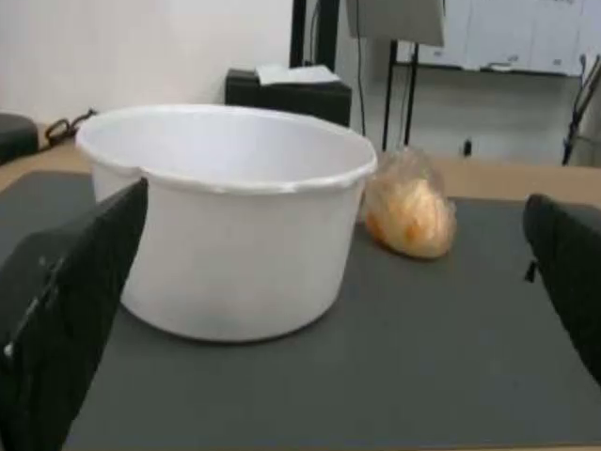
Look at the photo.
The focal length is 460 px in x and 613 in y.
(1) What is the distance between the camera and the spot at pixel (181, 84)? A rough figure will do.
Solution: 0.81 m
(2) what is distance of the spot at pixel (588, 238) to the camera
A rough figure will do.
Solution: 0.10 m
(3) Where along the depth axis is the spot at pixel (456, 138), counting from the camera? A rough figure will do.
Solution: 3.16 m
(4) Compared with the spot at pixel (575, 146), is the spot at pixel (260, 405) closer to the camera?
Solution: yep
(5) Depth estimate for the spot at pixel (164, 427), please. A rough figure will do.
Solution: 0.25 m
(6) What distance is the spot at pixel (198, 273) from the camera at? A rough figure will do.
Solution: 0.29 m
(7) Between the spot at pixel (164, 427) and the spot at pixel (198, 273), how far is it? A rough figure will do.
Solution: 0.07 m
